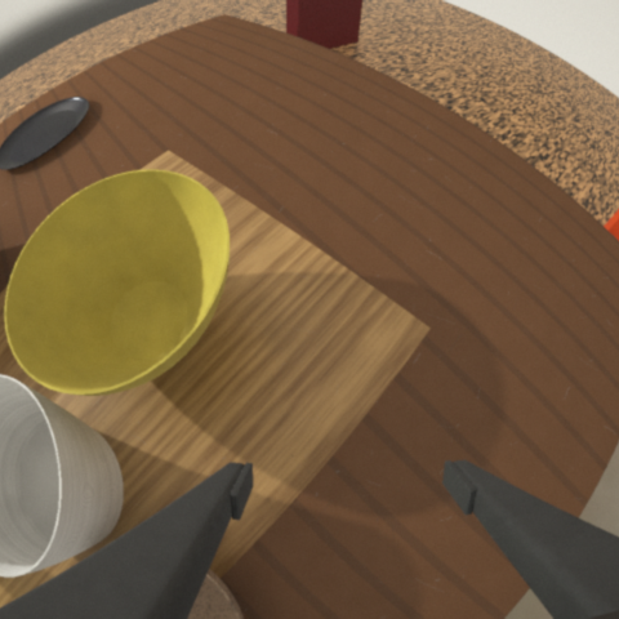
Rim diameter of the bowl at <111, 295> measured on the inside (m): 0.169
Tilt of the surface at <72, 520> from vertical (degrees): 4
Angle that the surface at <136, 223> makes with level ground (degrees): 58
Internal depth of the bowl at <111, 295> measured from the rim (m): 0.083
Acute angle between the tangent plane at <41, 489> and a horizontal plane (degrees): 0
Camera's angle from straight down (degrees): 27
